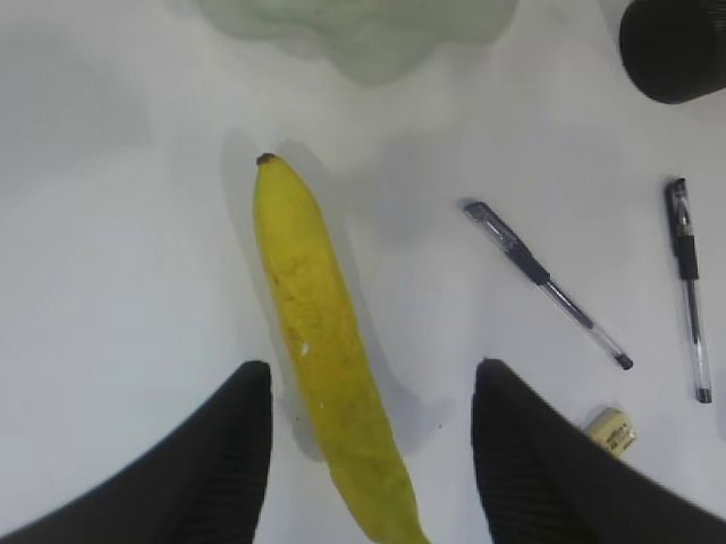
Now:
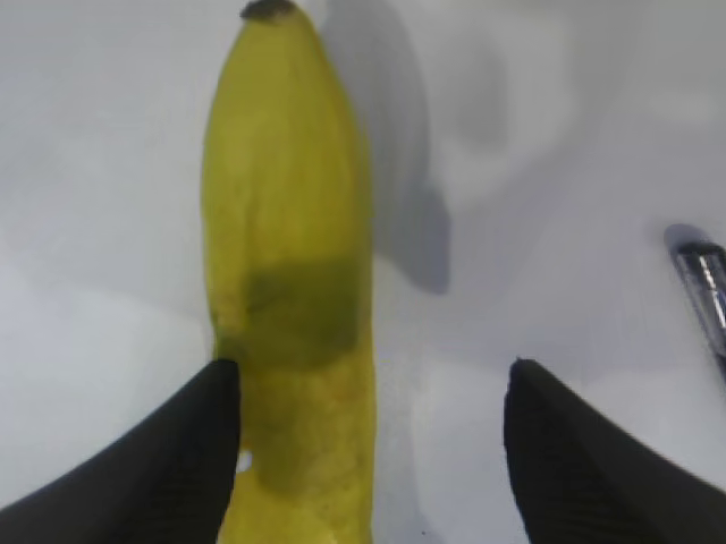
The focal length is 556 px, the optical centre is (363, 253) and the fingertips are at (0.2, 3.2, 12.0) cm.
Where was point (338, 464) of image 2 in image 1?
[345, 334]
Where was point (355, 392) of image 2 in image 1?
[344, 300]
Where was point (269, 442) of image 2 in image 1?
[314, 334]
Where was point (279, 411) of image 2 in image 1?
[314, 316]
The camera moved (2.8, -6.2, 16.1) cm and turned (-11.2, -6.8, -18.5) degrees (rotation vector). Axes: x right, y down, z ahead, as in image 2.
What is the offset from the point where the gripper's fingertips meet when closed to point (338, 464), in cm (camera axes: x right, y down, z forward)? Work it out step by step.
Match in image 1: (345, 334)
Lens distortion: small
Without the rotation = (345, 334) rotated by (11.2, 6.8, 18.5) degrees = (403, 227)
Shift in y = 227 - 464 = -237 px
Pixels from centre = 227 - 253 = -26 px
Depth = (focal length * move down - pixels from centre * move ahead) / shift = (556 * (-6.2) - (-26) * 16.1) / (-237) = (-3447.2 - (-418.6)) / (-237) = -3028.6 / (-237) = 12.8 cm
Right of the camera = (x - centre x) * depth / focal length = (338 - 363) * 12.8 / 556 = -0.6 cm
Down from the camera = (y - centre y) * depth / focal length = (464 - 253) * 12.8 / 556 = 4.9 cm
Offset = (right, down, depth) - fingertips = (-0.6, 4.9, 12.8) - (0.2, 3.2, 12.0) = (-0.8, 1.7, 0.8) cm
Between the fingers? no
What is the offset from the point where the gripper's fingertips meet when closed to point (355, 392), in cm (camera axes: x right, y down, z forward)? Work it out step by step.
Match in image 1: (344, 300)
Lens distortion: small
Without the rotation = (344, 300) rotated by (11.2, 6.8, 18.5) degrees = (413, 195)
Shift in y = 195 - 392 = -197 px
Pixels from centre = 195 - 253 = -58 px
Depth = (focal length * move down - pixels from centre * move ahead) / shift = (556 * (-6.2) - (-58) * 16.1) / (-197) = (-3447.2 - (-933.8)) / (-197) = -2513.4 / (-197) = 12.8 cm
Right of the camera = (x - centre x) * depth / focal length = (355 - 363) * 12.8 / 556 = -0.2 cm
Down from the camera = (y - centre y) * depth / focal length = (392 - 253) * 12.8 / 556 = 3.2 cm
Offset = (right, down, depth) - fingertips = (-0.2, 3.2, 12.8) - (0.2, 3.2, 12.0) = (-0.4, 0.0, 0.8) cm
Between the fingers? maybe
